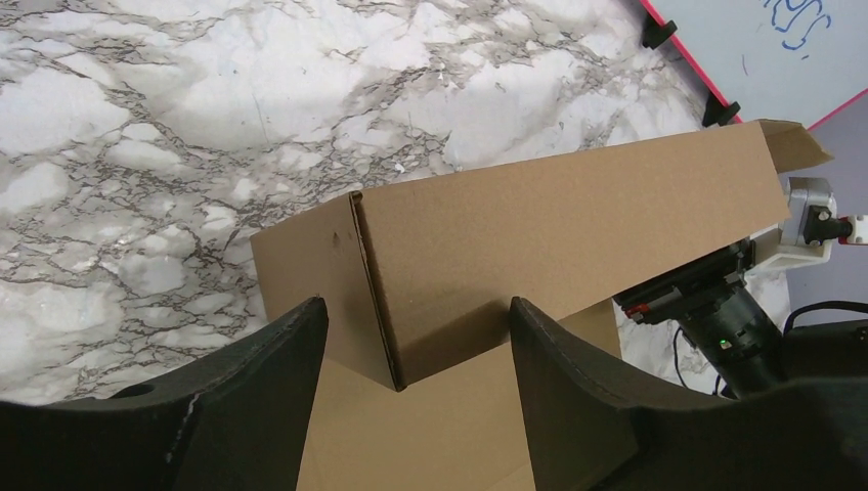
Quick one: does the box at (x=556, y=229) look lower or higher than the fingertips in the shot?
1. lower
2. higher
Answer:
2.
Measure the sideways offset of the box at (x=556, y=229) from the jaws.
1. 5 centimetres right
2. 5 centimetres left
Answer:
1.
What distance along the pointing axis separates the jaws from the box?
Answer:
3 centimetres
